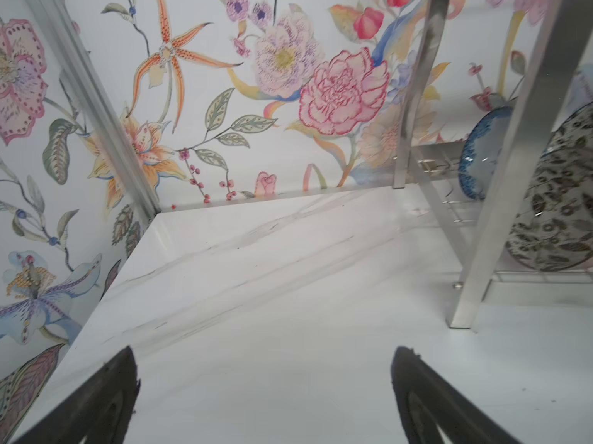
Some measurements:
How far does pixel (477, 287) lie from the point of view of this shot? Write numbers in words.
ten inches
How far does pixel (315, 360) lie from the point of view of this shot? Write numbers in words.
eleven inches
How far does pixel (432, 41) lie from the point of view of this shot? Write numbers in words.
thirteen inches
